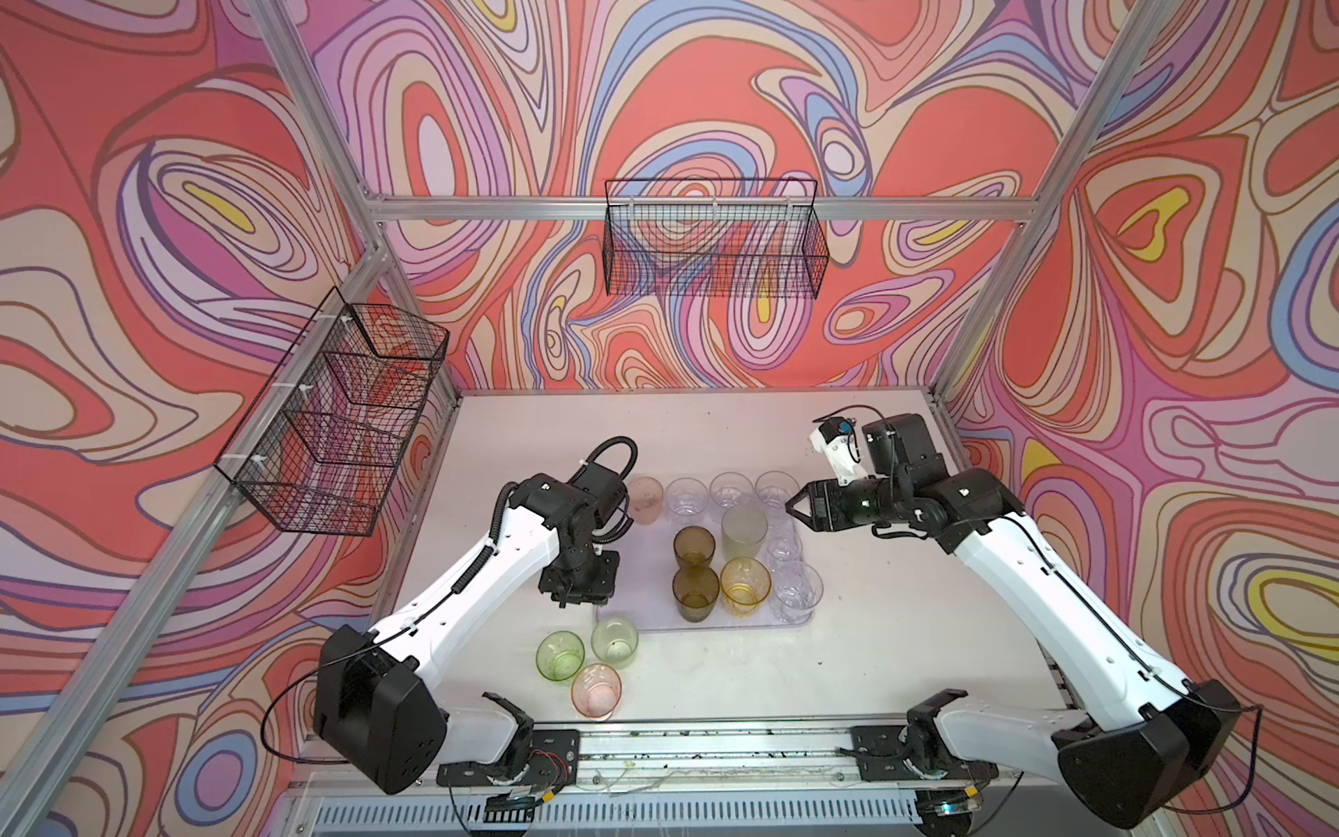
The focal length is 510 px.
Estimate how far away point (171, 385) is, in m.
0.572
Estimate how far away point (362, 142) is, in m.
0.839
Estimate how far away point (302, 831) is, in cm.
69.9
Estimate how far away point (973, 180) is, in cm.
89.9
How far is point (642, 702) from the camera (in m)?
0.819
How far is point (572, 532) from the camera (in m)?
0.557
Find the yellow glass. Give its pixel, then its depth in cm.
(745, 584), 90.6 cm
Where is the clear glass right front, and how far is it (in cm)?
(798, 589), 92.2 cm
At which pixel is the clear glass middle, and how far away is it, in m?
(686, 499), 0.993 m
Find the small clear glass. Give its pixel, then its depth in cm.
(784, 548), 93.1 cm
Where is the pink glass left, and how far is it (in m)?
(596, 691), 0.810 m
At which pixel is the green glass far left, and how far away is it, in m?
(561, 655), 0.838 m
